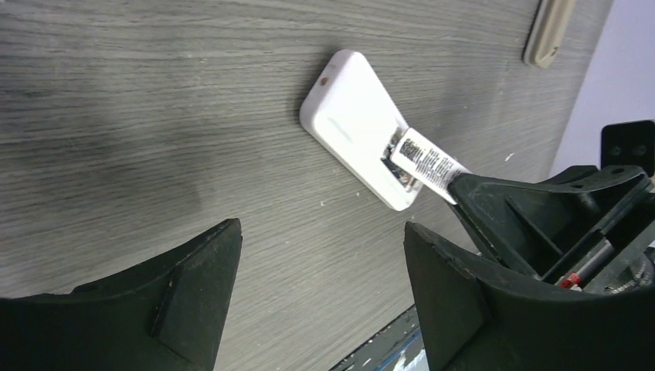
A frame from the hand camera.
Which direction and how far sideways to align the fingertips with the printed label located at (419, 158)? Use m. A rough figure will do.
right by 0.06 meters
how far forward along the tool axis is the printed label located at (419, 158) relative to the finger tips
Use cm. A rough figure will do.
~6 centimeters
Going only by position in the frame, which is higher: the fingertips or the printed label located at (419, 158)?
the printed label located at (419, 158)
